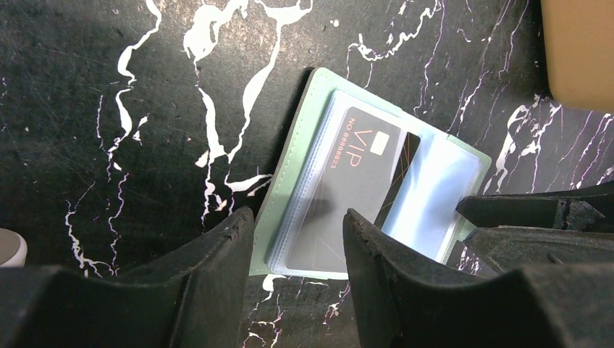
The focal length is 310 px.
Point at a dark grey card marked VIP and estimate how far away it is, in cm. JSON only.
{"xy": [363, 155], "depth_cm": 16.0}
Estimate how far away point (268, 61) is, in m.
0.130
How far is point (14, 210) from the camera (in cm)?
10.9
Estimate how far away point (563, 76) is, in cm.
19.9
